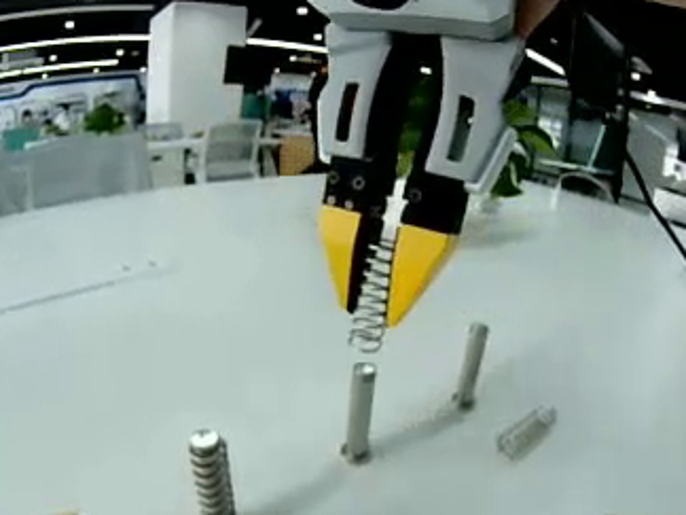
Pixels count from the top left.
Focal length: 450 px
Question: What's the spatial distance between the white power strip seen at (x=49, y=291) and the loose spring seen at (x=526, y=433)?
Answer: Best guess: 18.9 inches.

Question: How far from the point at (x=257, y=37) is the point at (x=202, y=54)?
Answer: It's about 44.9 inches.

Question: Which of these two is further from the camera: the point at (x=371, y=229), the loose spring seen at (x=526, y=433)?
Answer: Looks like the loose spring seen at (x=526, y=433).

Question: In the actual world, the point at (x=68, y=382) is how far from the point at (x=471, y=431)?
Answer: My estimate is 11.0 inches.

Question: Between the point at (x=411, y=503) and the point at (x=49, y=407), what's the distance?
Answer: They're about 9.4 inches apart.

Question: what depth is the white power strip seen at (x=49, y=291) at
Answer: Depth: 16.6 inches.

